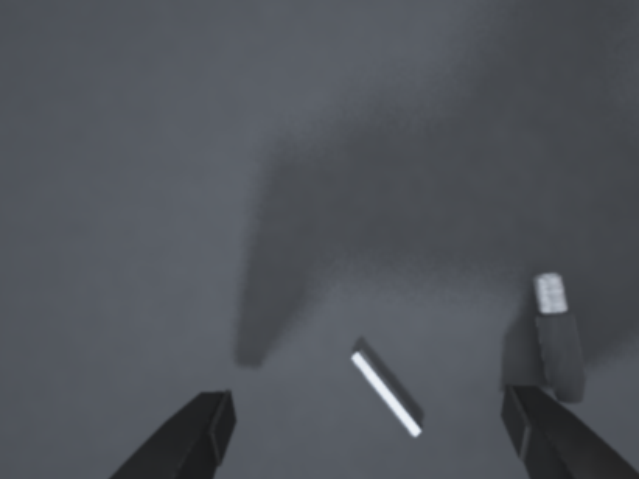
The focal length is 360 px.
- Gripper vs the plug in the camera picture: move up or move down to point straight at it?
= up
- fingers to the driver bit how far
(Unit: cm) Leave out the unit.
= 1.0
- How far is the plug displaced sideways from the gripper fingers in cm? Leave out the unit. Count right as positive.
= 6.3
- Give the two-axis move, ignoring depth, that centers the gripper on point [364, 181]. (Unit: cm) Leave out the unit. Count right and up as positive.
= [-0.1, 6.3]
- What's the hand-relative offset to point [495, 27] in cm? Leave out the unit. Use signs: + is right and up and forward.
= [5.2, 12.1, 7.4]
